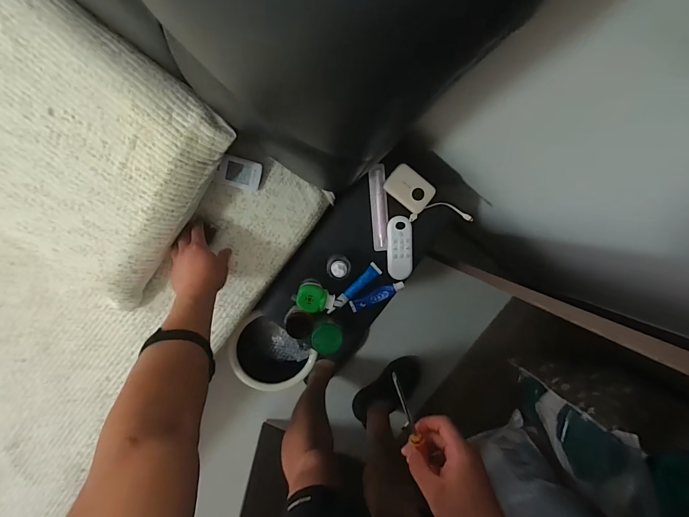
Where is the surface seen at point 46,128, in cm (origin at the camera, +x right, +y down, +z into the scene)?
(-42.4, -18.4, 49.8)

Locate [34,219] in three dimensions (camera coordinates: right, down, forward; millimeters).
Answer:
(-474, -60, 535)

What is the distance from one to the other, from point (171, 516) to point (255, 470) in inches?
33.14

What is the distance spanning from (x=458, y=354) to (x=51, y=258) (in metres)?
1.196

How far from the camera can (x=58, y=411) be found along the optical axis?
0.690 meters

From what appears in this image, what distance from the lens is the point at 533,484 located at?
99.6 centimetres

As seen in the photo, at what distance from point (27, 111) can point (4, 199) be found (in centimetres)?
14.2

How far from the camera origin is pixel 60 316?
665mm

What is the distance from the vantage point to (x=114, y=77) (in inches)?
18.61

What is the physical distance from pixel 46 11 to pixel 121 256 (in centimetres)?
33.4

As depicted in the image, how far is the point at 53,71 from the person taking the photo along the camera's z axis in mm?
478

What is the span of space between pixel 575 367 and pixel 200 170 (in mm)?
1094

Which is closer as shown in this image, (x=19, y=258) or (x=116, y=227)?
(x=116, y=227)

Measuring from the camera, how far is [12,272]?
0.637 meters

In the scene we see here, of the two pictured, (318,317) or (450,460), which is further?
(318,317)

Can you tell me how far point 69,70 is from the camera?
0.475 m

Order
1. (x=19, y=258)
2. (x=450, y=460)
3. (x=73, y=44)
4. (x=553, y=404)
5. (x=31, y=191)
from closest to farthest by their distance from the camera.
(x=450, y=460) < (x=73, y=44) < (x=31, y=191) < (x=19, y=258) < (x=553, y=404)

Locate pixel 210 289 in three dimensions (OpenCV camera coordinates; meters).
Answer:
(-0.206, 0.047, 0.537)

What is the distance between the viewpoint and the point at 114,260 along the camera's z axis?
548mm

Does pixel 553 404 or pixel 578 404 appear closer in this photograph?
pixel 578 404

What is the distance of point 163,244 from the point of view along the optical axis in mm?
570

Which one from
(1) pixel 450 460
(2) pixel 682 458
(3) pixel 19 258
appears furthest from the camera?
(2) pixel 682 458

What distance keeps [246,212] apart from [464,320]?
926 mm
